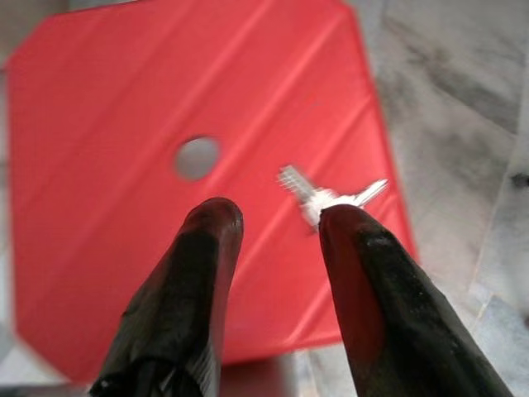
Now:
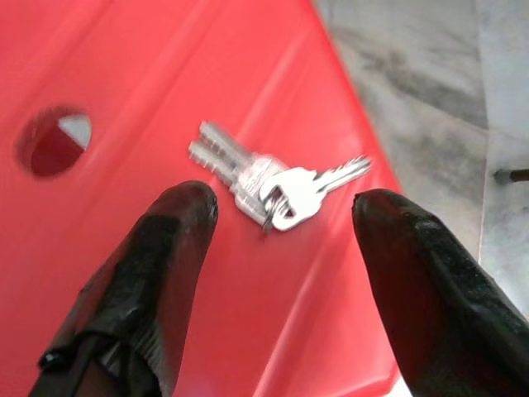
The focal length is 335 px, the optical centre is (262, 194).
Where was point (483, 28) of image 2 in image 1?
out of view
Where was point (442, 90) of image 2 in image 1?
[479, 92]
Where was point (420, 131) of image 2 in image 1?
[450, 128]
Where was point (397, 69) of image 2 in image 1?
[439, 67]
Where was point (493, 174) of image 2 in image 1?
[512, 177]
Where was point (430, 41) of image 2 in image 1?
[477, 42]
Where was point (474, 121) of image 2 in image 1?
[505, 125]
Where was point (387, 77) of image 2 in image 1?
[428, 73]
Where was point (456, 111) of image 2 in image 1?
[489, 113]
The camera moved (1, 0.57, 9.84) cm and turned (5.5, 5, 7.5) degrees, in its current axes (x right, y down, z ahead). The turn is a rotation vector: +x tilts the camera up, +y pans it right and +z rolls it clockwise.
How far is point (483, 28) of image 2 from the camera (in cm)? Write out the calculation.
Same point in image 1: out of view, so can't triangulate
Estimated depth ≈ 74.2 cm
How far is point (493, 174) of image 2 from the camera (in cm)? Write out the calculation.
Same point in image 1: (512, 177)
Lens distortion: small
With the camera's turn undone = (512, 177) rotated by (-5.5, -5, -7.5) degrees = (466, 180)
Disparity in x = 466 - 493 = -27 px
Pixels from centre = 466 - 262 = 204 px
Depth = (focal length · move right - pixels from centre · move ahead) / disparity = (335 · 1 - 204 · 9.84) / (-27) = (335 - 2007.36) / (-27) = -1672.36 / (-27) = 61.9 cm
